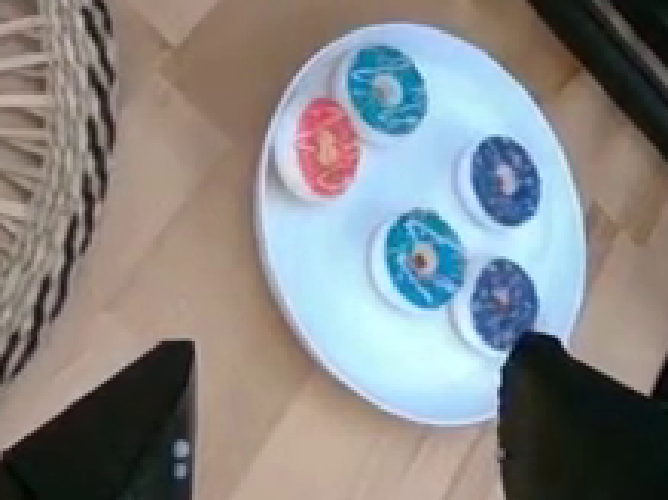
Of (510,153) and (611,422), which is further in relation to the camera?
(510,153)

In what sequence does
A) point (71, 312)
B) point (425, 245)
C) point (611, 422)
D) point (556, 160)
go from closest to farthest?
point (611, 422), point (71, 312), point (425, 245), point (556, 160)

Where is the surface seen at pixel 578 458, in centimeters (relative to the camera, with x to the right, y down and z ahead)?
(2.0, 1.7, 8.5)

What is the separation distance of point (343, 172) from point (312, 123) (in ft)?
0.090

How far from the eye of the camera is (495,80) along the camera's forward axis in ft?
1.716

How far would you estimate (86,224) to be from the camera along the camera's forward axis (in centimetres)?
39.6

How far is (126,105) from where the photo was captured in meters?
0.425

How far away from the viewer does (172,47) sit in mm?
443

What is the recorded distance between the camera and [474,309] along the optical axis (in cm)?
49.1

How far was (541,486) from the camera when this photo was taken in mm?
94

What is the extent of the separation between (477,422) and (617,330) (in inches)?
5.37

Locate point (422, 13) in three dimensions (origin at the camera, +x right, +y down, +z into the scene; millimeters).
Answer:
(46, -127, 530)

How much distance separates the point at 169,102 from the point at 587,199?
0.852 ft

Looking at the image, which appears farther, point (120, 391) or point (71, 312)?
point (71, 312)

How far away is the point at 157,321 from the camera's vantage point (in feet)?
1.364

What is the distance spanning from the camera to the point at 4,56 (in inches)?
15.41

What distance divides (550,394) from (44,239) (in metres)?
0.327

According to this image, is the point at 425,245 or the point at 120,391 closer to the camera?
the point at 120,391

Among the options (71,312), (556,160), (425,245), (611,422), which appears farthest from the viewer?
(556,160)

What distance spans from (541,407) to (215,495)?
343 mm

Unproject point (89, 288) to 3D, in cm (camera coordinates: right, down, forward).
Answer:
(-10.1, 1.6, 40.2)

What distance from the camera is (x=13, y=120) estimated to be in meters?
0.390

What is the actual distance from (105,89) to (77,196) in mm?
48
